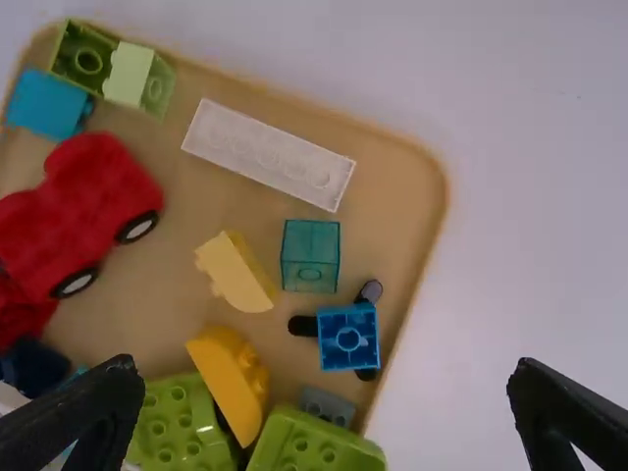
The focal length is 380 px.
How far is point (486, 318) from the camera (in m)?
0.230
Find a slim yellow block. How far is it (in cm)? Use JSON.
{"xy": [226, 358], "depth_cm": 20.5}
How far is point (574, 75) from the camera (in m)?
0.226
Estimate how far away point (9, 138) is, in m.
0.235
